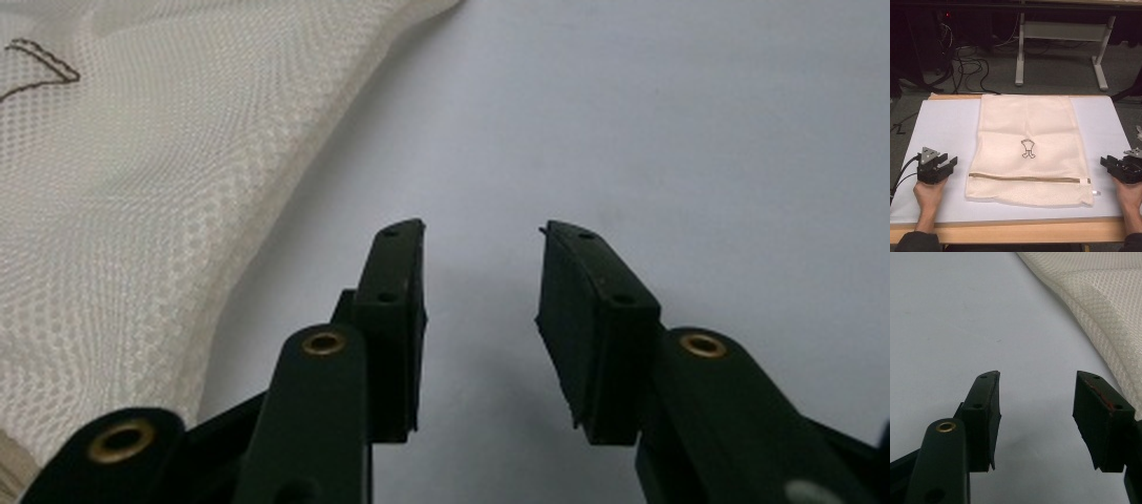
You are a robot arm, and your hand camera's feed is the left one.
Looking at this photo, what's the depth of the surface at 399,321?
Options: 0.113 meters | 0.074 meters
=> 0.074 meters
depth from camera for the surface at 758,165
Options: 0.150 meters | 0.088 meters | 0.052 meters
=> 0.150 meters
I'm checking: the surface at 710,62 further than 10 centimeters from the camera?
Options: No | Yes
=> Yes
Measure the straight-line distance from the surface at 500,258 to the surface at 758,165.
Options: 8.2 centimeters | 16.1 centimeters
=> 8.2 centimeters
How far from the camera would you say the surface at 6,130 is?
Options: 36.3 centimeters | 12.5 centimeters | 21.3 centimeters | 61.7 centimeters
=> 21.3 centimeters
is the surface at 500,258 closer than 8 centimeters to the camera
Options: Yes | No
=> No
